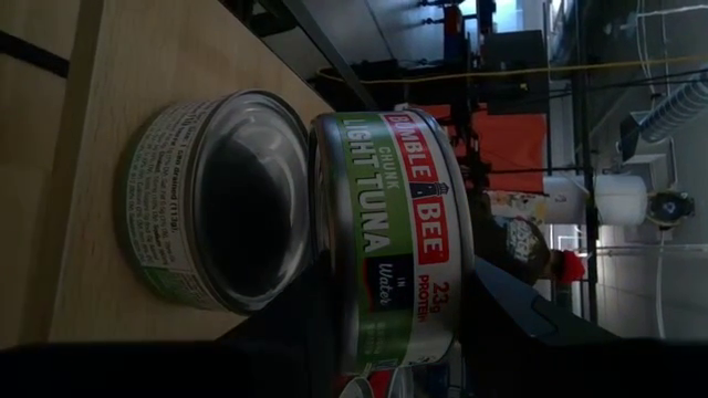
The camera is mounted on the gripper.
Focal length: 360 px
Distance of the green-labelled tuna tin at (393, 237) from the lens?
0.083 metres.
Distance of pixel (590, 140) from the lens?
3.378 metres.
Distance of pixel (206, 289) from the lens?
0.119 metres.
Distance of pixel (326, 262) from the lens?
0.092 metres.
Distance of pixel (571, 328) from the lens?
0.061 metres.
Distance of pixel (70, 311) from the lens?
0.106 metres.
